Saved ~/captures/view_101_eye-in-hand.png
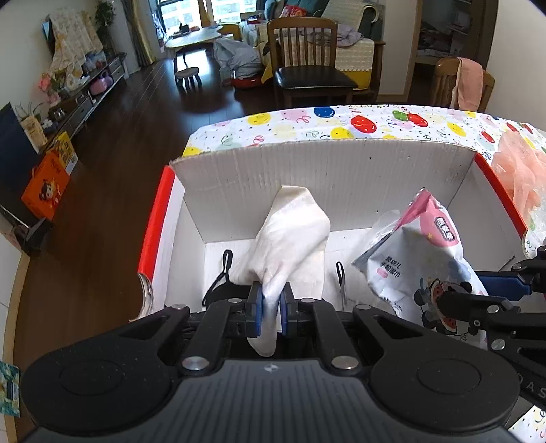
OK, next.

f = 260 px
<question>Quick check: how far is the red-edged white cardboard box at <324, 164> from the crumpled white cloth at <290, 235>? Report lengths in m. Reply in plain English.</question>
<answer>As the crow flies, the red-edged white cardboard box at <324, 164> to the crumpled white cloth at <290, 235> is 0.07 m.</answer>
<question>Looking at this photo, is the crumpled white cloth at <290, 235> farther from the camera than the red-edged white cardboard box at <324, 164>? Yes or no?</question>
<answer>no</answer>
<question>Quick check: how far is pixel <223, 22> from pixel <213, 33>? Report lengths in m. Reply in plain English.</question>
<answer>Straight-line distance, pixel <223, 22> to pixel <213, 33>: 1.61 m.</answer>
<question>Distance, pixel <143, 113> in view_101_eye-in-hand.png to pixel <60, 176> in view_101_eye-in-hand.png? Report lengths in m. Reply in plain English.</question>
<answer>A string stretched from pixel <143, 113> in view_101_eye-in-hand.png to pixel <60, 176> in view_101_eye-in-hand.png would measure 1.03 m.</answer>
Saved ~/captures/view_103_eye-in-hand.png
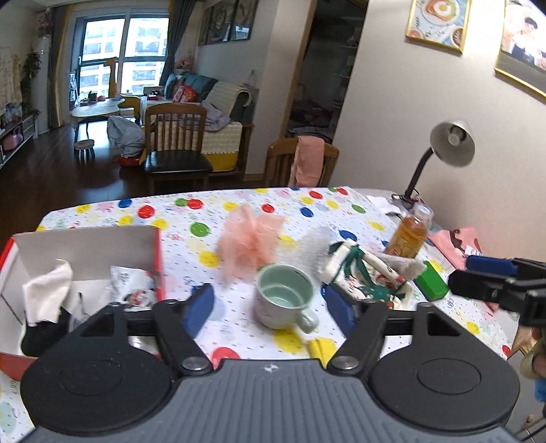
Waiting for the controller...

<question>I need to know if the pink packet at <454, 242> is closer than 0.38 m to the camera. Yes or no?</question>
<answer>no</answer>
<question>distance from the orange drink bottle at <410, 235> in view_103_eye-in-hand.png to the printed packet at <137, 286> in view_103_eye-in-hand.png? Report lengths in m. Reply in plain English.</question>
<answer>The estimated distance from the printed packet at <137, 286> in view_103_eye-in-hand.png to the orange drink bottle at <410, 235> in view_103_eye-in-hand.png is 0.49 m.</answer>
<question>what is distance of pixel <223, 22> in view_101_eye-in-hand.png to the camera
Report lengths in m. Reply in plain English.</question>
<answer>The distance between the camera and pixel <223, 22> in view_101_eye-in-hand.png comes out to 3.30 m.</answer>
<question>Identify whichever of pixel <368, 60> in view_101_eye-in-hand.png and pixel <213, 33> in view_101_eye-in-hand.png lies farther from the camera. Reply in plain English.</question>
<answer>From the camera's viewpoint, the farther of pixel <368, 60> in view_101_eye-in-hand.png and pixel <213, 33> in view_101_eye-in-hand.png is pixel <213, 33> in view_101_eye-in-hand.png.</answer>
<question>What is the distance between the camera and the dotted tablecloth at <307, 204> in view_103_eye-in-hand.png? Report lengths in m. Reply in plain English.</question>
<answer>From the lens, the dotted tablecloth at <307, 204> in view_103_eye-in-hand.png is about 0.72 m away.</answer>
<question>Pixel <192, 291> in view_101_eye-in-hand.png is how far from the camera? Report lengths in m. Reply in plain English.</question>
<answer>Looking through the camera, pixel <192, 291> in view_101_eye-in-hand.png is about 0.20 m away.</answer>
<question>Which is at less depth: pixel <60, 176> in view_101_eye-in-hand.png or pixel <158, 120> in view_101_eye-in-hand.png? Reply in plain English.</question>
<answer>Of pixel <60, 176> in view_101_eye-in-hand.png and pixel <158, 120> in view_101_eye-in-hand.png, the shallower in depth is pixel <60, 176> in view_101_eye-in-hand.png.</answer>
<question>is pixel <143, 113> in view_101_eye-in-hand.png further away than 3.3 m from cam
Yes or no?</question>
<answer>no</answer>
